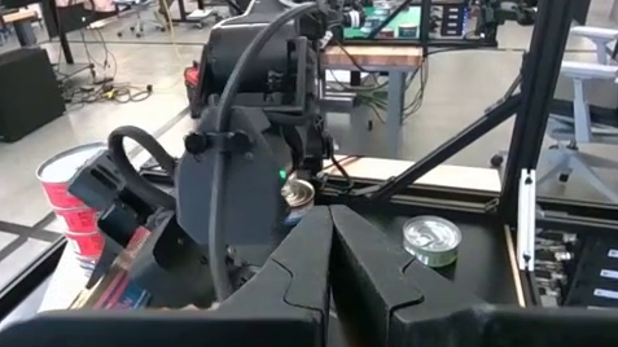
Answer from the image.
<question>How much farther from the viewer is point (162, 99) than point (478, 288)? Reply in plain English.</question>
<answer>About 3160 mm further away.</answer>
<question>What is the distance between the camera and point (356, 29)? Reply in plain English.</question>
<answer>I'd say 1848 mm.</answer>
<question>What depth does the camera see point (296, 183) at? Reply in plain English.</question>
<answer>Point (296, 183) sits about 793 mm away.</answer>
